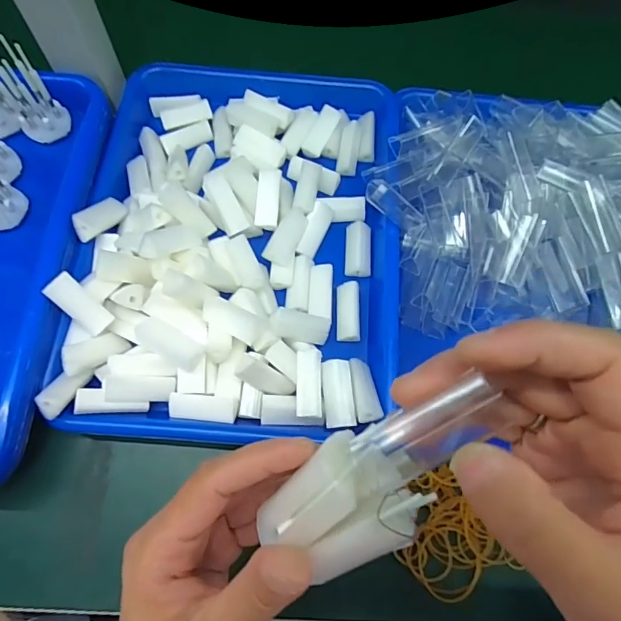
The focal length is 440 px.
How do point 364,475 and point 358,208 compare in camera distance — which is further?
point 358,208

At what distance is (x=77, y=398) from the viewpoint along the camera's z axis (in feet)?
0.945

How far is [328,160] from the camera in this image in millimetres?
399

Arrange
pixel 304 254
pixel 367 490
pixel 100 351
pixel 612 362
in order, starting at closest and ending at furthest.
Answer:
pixel 612 362 → pixel 367 490 → pixel 100 351 → pixel 304 254

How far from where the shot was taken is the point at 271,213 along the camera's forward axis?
0.356 meters

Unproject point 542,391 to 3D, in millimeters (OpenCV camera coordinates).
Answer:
(77, 27, 147)

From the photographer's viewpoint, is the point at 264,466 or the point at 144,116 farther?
the point at 144,116

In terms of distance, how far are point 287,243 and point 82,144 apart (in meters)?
0.183

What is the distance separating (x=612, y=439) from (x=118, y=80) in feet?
1.516

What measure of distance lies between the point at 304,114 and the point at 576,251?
0.826ft

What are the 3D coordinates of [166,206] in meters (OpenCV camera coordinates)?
(-0.107, -0.078, 0.327)

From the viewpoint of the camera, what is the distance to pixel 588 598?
0.124 m

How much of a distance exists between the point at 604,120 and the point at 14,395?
0.494m

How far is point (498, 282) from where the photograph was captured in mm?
338

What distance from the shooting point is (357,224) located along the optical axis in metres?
0.366

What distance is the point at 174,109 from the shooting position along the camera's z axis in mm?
402

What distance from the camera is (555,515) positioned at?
4.91 inches

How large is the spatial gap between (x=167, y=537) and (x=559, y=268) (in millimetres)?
318

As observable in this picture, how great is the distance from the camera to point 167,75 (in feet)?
1.319

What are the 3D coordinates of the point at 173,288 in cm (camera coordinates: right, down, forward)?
(-8.9, -1.4, 28.5)

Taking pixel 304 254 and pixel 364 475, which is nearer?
pixel 364 475

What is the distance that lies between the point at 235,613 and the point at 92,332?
21.5 cm

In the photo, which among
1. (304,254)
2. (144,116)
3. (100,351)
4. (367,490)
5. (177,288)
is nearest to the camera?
(367,490)
